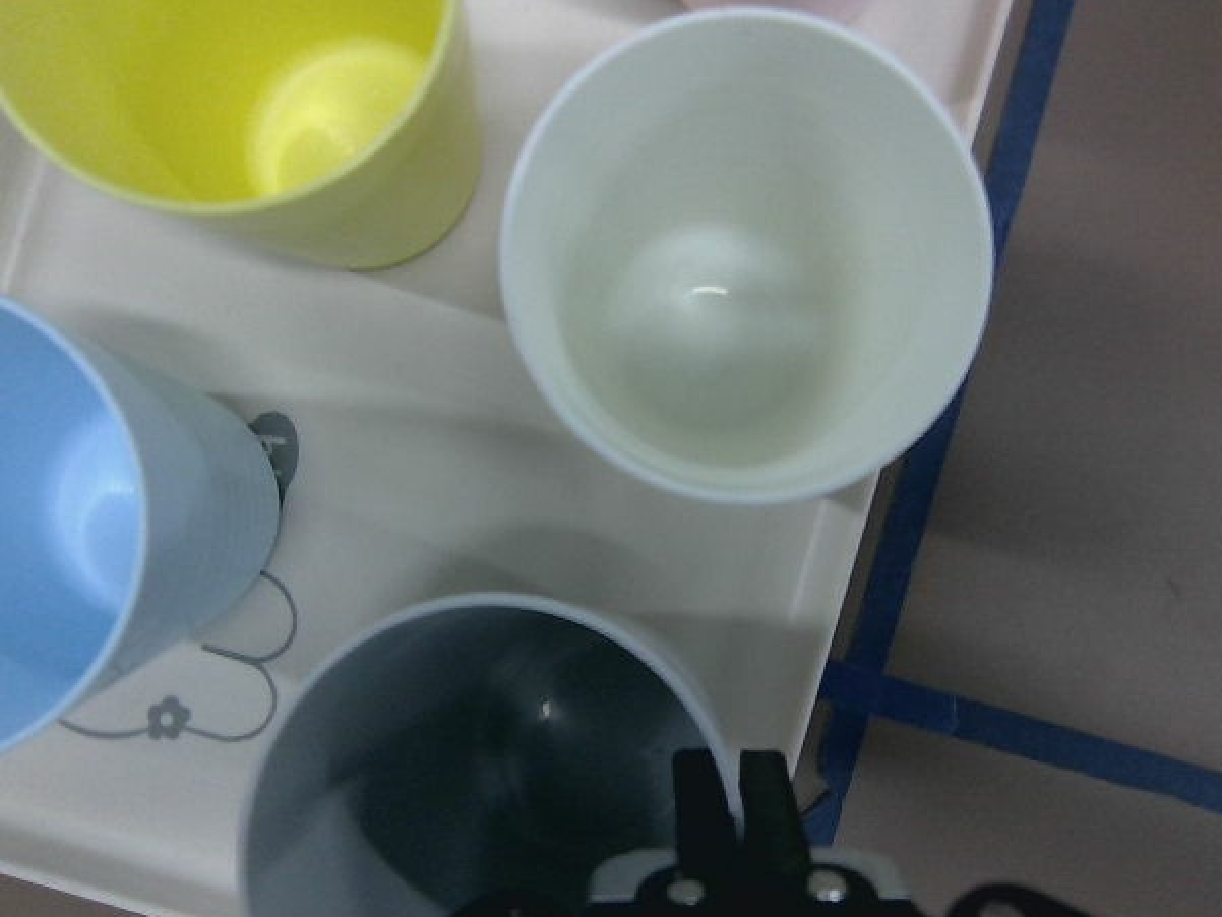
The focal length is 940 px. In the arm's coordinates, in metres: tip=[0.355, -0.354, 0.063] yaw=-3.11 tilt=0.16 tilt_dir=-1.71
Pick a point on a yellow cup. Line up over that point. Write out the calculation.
Yellow cup: at (287, 112)
Where the gripper would land: (703, 722)
Error right in the picture ≈ -0.095 m
Error up in the picture ≈ 0.147 m
Picture right, in the arm's axes = (cos(yaw), sin(yaw)) = (cos(-3.11), sin(-3.11)) = (-1.000, -0.032)
Picture up, in the arm's axes = (-sin(yaw), cos(yaw)) = (0.032, -1.000)
Move = error right · picture right + error up · picture up = -0.095 · (-1.000, -0.032) + 0.147 · (0.032, -1.000) = (0.100, -0.144) m
New position = tip + move = (0.355, -0.354) + (0.100, -0.144) = (0.455, -0.498) m
Length of the move = √(0.100² + (-0.144)²) = 0.175 m
Lined up to begin with (within 0.02 m)? 0.175 ≥ 0.02, so no
